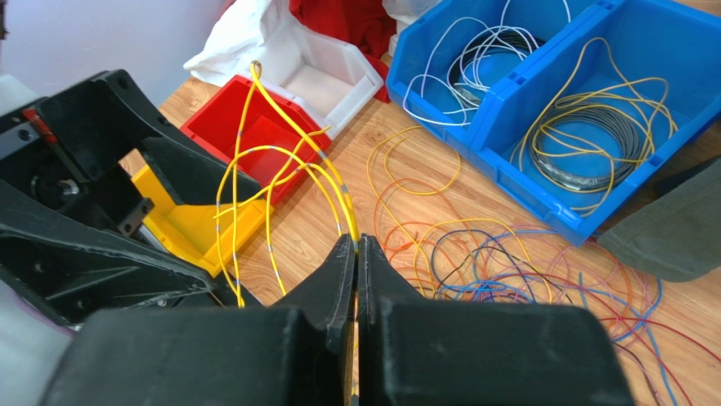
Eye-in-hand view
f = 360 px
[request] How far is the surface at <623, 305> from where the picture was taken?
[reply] Roughly 360 millimetres
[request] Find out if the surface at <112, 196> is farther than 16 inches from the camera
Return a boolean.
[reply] False
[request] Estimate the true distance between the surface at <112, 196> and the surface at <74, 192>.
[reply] Roughly 28 millimetres
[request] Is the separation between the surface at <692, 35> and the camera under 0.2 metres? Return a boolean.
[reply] False
